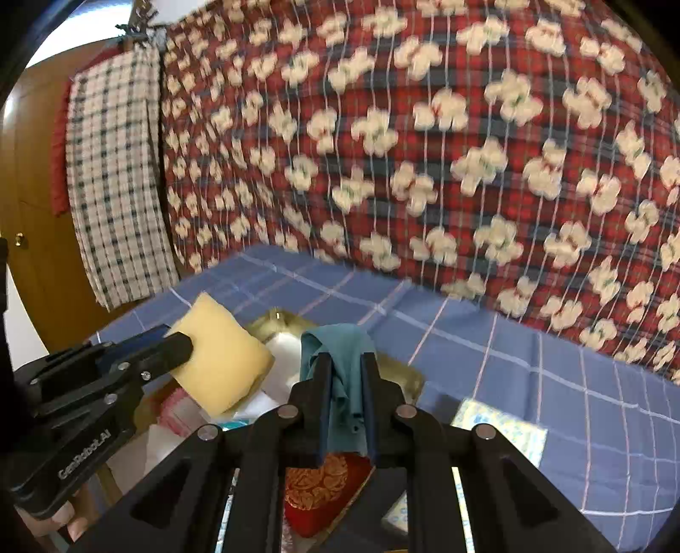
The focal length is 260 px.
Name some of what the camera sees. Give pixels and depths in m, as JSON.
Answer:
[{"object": "red embroidered pouch", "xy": [322, 489], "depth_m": 0.145}, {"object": "teal cloth", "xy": [340, 374], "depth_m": 0.111}, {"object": "blue checked sheet", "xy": [552, 383], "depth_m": 0.248}, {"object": "gold metal tray", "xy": [408, 374], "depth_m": 0.231}]

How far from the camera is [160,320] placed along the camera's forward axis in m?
0.354

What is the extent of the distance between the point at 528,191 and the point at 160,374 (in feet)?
1.334

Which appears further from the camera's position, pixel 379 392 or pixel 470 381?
pixel 470 381

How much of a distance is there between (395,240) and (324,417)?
364 millimetres

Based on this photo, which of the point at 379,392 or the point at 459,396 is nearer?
the point at 379,392

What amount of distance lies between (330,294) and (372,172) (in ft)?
0.675

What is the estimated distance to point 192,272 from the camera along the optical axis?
2.712ft

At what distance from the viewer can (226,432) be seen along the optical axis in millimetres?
70

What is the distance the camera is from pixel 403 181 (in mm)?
346

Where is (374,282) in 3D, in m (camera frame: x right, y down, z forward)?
(0.054, -0.018, 0.452)

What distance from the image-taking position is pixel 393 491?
0.171 metres

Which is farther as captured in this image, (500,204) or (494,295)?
(494,295)

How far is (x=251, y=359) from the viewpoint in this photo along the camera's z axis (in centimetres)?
14.3

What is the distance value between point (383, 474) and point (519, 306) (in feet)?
1.074

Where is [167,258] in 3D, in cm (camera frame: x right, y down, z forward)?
(-64.8, -12.8, 80.4)

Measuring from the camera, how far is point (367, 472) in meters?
0.157

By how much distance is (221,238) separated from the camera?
717 mm
